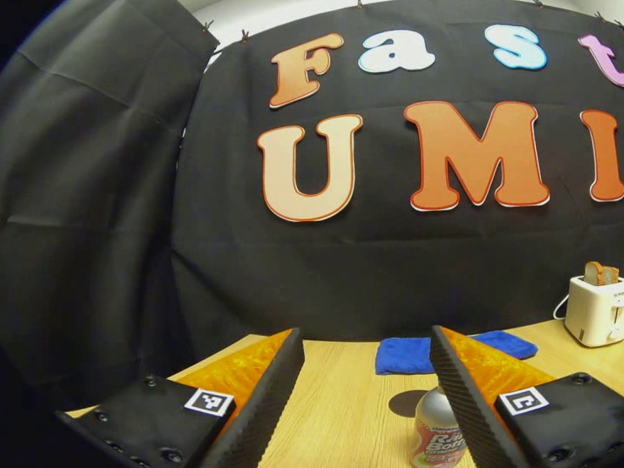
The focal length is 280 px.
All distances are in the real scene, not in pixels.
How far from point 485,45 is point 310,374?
3.385 ft

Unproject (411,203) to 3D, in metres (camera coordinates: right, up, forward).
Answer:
(0.208, 0.072, 0.540)

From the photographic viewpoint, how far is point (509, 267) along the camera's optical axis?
476 mm

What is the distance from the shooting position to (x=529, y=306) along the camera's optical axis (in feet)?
1.54

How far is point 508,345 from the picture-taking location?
0.40 m

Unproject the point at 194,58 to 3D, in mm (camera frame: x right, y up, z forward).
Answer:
(-535, 791, 821)

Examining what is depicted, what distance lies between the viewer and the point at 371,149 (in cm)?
57.9

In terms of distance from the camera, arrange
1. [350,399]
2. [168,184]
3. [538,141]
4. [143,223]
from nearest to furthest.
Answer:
1. [350,399]
2. [538,141]
3. [143,223]
4. [168,184]

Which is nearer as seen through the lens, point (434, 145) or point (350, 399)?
point (350, 399)

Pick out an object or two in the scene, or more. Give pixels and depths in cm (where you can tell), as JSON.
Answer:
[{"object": "blue cloth", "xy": [408, 355], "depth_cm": 45.3}, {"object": "silver water bottle", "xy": [435, 440]}, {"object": "dark round coaster", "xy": [405, 404], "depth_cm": 31.2}, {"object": "white toaster", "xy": [602, 311]}, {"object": "table", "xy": [344, 433]}]

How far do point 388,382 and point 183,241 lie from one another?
25.09 inches

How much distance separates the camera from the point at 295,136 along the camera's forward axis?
0.65 metres

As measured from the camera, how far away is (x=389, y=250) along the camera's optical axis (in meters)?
0.56

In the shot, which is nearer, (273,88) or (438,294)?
(438,294)

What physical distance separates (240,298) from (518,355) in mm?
650

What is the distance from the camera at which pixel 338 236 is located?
0.60m

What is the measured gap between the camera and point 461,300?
1.703 feet

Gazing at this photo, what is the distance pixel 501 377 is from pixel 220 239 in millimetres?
690
